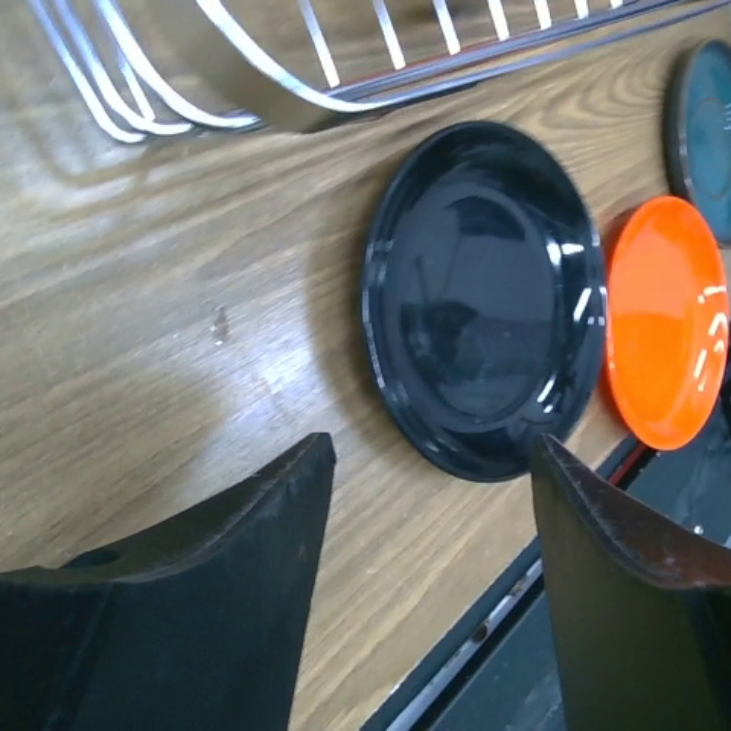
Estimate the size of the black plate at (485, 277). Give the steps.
Real span ≈ 14.6 cm
Edges: (484, 122), (484, 480)
Apparent span = 480 − 122 = 358 px
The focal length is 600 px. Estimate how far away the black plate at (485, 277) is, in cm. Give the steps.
Distance from the camera = focal length × real span / apparent span = 600 × 14.6 / 358 = 24.5 cm
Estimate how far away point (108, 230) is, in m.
0.167
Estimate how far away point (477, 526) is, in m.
0.274
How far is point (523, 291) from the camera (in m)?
0.282
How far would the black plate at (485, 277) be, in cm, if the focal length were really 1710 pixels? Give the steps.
Distance from the camera = focal length × real span / apparent span = 1710 × 14.6 / 358 = 69.7 cm
